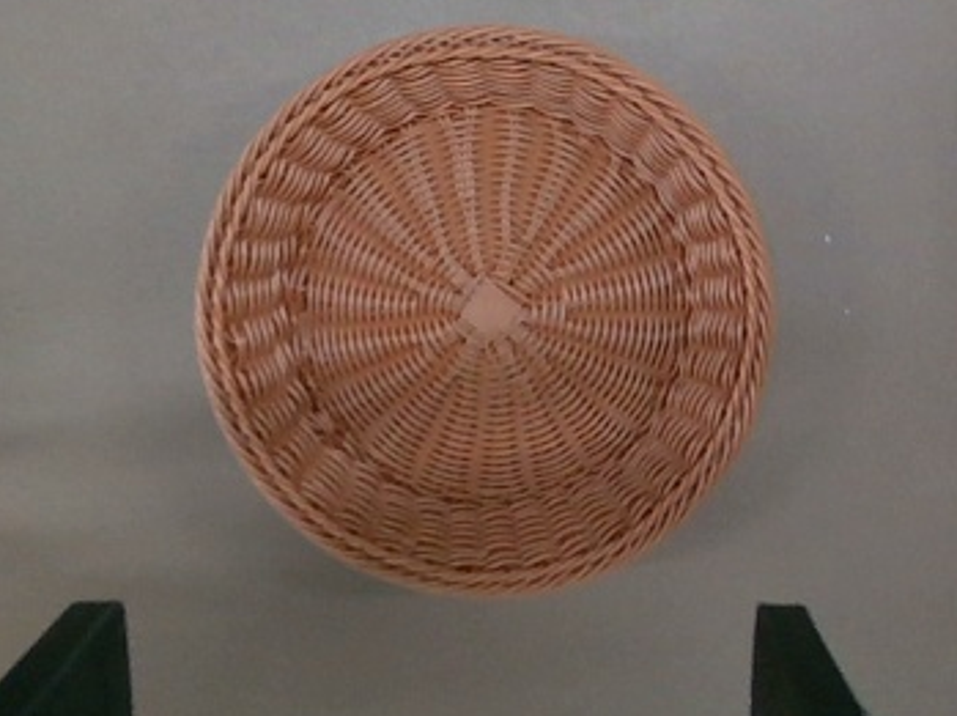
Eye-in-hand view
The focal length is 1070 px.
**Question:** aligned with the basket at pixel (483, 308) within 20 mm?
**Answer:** No

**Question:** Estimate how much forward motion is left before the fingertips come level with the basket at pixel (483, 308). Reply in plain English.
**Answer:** To be level with the basket at pixel (483, 308), the gripper must still advance 0.417 m.

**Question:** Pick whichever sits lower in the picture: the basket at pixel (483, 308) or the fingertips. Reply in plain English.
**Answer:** The fingertips are lower in the picture.

